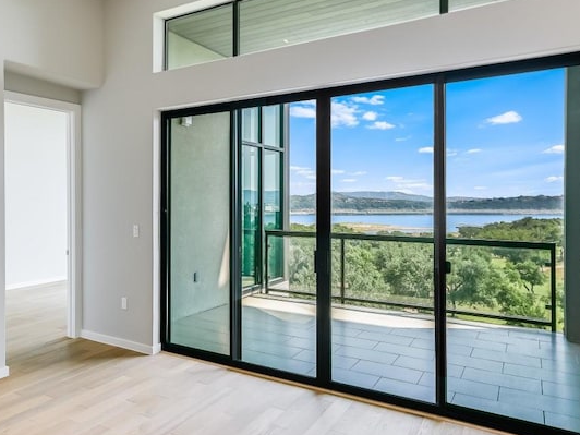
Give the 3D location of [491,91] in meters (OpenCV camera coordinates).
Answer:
(1.32, -0.83, 2.65)

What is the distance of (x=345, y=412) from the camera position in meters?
2.93

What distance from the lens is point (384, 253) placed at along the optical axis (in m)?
3.09

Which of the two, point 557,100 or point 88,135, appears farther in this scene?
point 88,135

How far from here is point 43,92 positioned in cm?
416

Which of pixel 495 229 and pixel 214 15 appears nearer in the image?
pixel 495 229

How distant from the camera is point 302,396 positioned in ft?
10.4

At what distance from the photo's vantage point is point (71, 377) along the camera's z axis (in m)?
3.55

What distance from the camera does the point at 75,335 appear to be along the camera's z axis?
455cm

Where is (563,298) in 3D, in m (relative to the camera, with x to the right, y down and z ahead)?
(1.71, 0.50, 2.56)

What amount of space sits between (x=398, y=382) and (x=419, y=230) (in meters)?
1.14

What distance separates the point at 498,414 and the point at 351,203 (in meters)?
1.71

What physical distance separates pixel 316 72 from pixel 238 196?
1299mm

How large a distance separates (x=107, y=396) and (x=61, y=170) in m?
5.90

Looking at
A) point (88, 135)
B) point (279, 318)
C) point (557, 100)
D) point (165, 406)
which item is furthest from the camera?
point (88, 135)

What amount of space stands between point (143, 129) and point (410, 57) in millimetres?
2628

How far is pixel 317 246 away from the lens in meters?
3.32

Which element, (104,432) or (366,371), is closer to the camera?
(104,432)

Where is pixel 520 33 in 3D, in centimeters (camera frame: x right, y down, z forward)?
(141, -112, 245)

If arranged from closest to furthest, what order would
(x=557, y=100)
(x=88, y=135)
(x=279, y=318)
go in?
(x=557, y=100) < (x=279, y=318) < (x=88, y=135)

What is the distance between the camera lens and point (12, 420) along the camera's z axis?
9.43 feet

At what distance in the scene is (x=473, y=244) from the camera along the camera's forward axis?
2755 millimetres

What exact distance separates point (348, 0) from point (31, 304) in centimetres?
576
